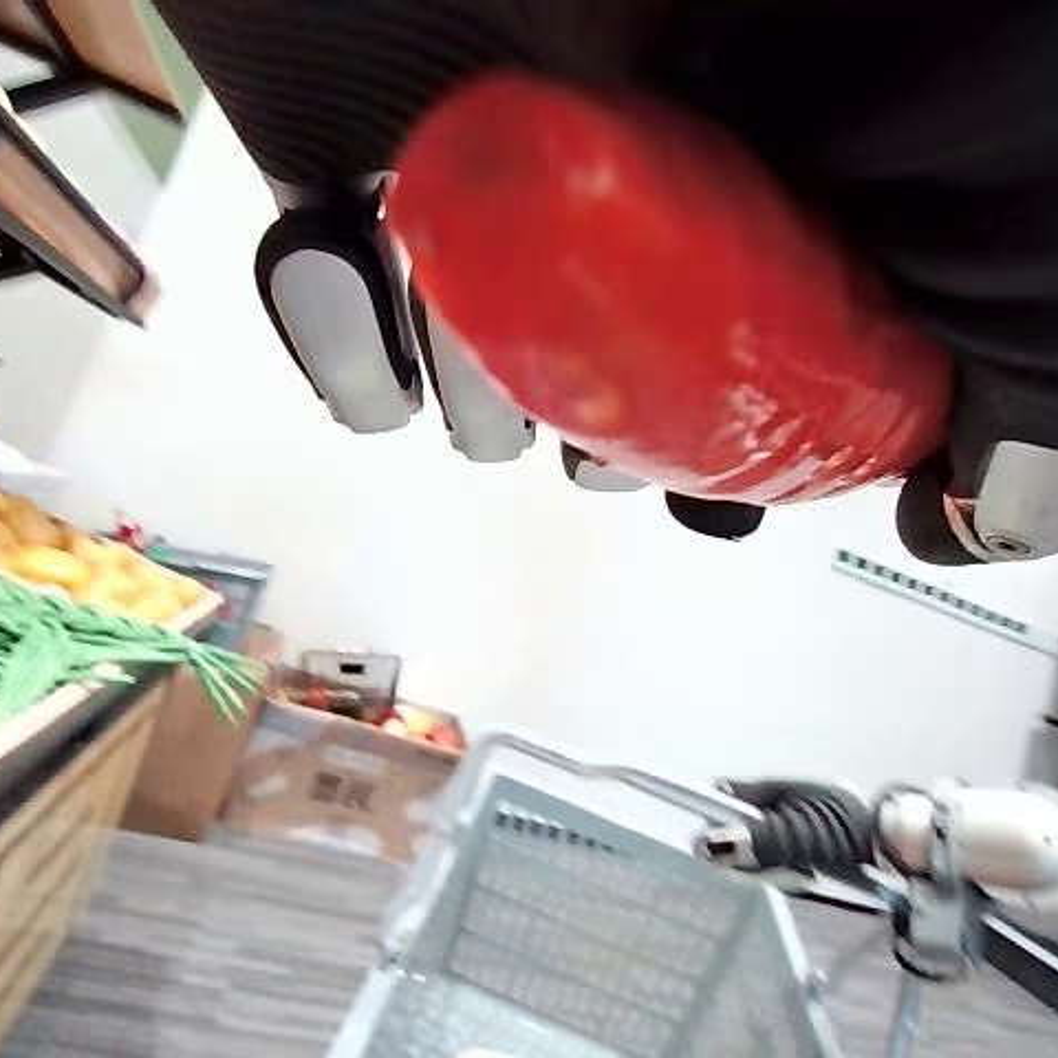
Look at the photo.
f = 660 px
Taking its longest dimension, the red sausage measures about 5.8 centimeters.
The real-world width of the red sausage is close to 2.8 centimeters.
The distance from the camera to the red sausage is 5.5 centimeters.
